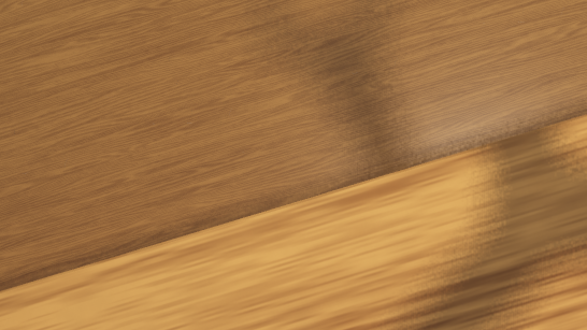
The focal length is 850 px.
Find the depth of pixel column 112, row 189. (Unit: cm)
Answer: 135 centimetres
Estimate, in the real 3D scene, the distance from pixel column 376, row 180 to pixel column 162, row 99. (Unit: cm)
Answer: 75 centimetres
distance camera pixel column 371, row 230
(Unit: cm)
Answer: 66 centimetres
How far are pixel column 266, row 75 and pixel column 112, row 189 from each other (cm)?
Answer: 30 centimetres
